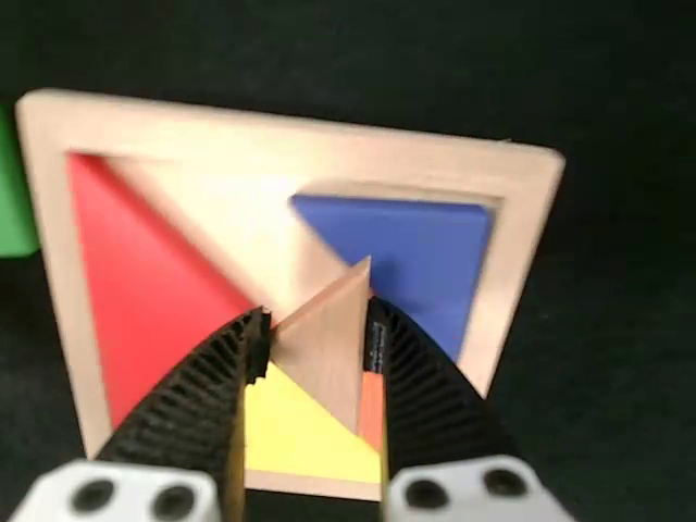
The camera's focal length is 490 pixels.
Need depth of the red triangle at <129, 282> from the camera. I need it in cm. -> 12.9 centimetres from the camera.
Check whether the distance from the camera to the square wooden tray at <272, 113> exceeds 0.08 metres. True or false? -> True.
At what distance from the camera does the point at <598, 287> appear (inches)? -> 5.3 inches, roughly.
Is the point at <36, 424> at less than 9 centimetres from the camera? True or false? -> False.
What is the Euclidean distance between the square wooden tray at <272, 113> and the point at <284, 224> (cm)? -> That's roughly 2.8 centimetres.
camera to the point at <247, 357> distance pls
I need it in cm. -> 10.8 centimetres, roughly.
